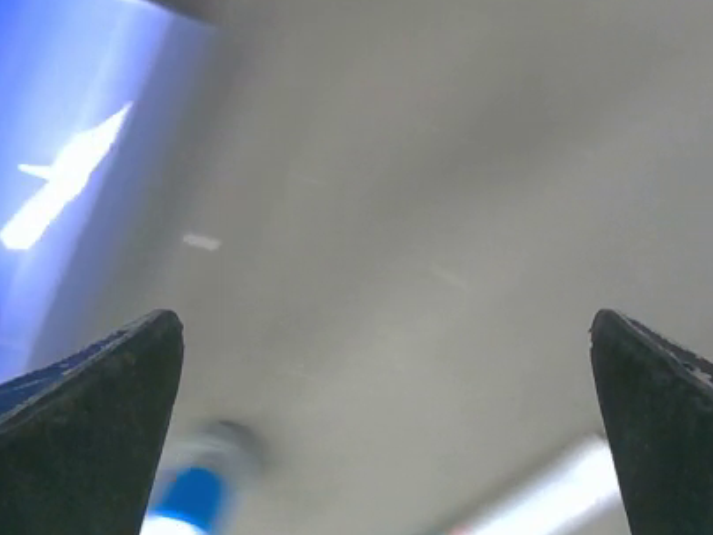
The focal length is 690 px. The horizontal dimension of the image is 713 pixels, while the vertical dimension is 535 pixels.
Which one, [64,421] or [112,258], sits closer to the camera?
[64,421]

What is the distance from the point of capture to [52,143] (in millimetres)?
278

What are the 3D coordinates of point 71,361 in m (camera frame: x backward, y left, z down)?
(-0.115, 0.046, 0.015)

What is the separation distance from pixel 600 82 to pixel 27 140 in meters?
0.226

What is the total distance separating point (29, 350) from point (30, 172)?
0.235 feet

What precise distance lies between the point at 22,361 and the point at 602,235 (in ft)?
0.799

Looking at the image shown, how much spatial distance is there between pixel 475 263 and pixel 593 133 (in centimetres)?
7.0

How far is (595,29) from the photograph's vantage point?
25.5 cm

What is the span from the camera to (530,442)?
299 millimetres

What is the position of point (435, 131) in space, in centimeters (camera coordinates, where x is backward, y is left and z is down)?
(-26.9, -3.1, -5.3)

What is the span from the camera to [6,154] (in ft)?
0.916

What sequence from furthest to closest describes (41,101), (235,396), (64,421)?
(235,396)
(41,101)
(64,421)

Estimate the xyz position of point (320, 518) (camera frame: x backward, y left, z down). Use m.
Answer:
(-0.316, 0.016, 0.112)

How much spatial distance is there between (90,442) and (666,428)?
89 mm

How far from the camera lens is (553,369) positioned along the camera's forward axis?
290 mm

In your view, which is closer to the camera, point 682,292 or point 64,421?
point 64,421

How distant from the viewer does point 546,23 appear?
255 millimetres

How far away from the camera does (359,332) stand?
0.958ft

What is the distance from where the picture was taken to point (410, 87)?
0.265 metres

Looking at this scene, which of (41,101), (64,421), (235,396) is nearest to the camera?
(64,421)

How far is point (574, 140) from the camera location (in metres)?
0.265

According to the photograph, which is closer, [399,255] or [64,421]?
[64,421]

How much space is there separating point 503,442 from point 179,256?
0.159 m
